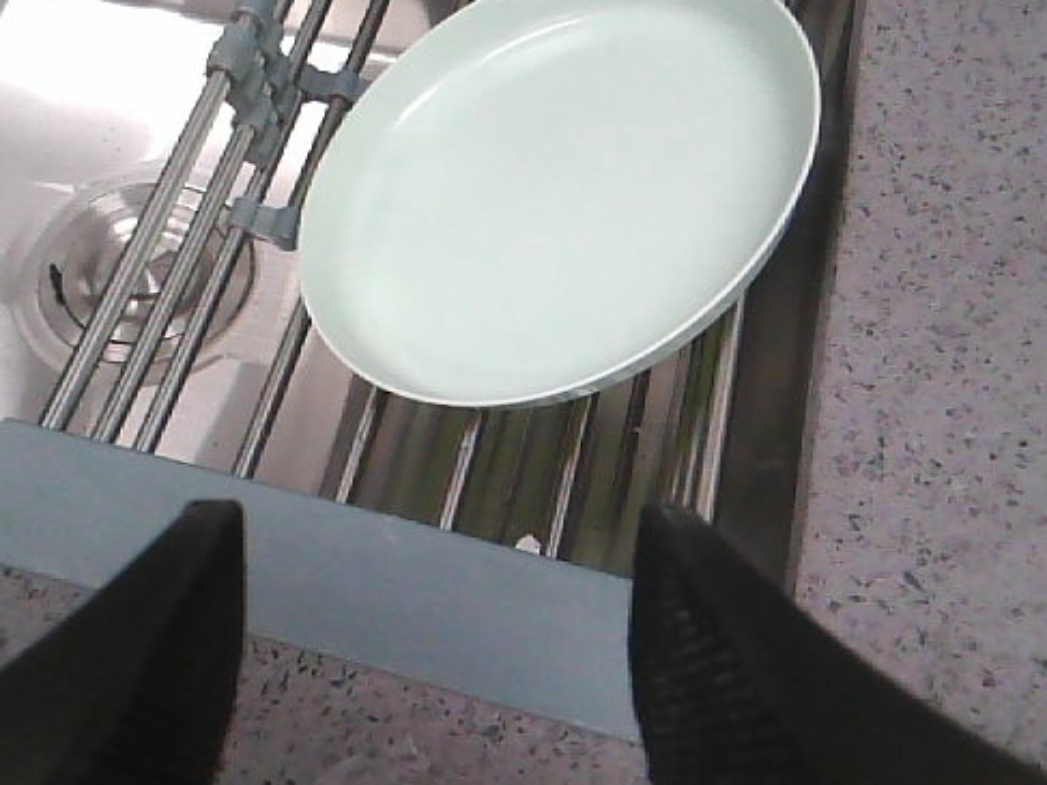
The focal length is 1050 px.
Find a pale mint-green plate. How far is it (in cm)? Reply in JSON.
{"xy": [560, 173], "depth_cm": 36.4}
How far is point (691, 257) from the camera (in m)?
0.308
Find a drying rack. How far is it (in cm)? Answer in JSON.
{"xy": [338, 571], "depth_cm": 23.8}
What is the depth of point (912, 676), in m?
0.230
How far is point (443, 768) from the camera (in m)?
0.241
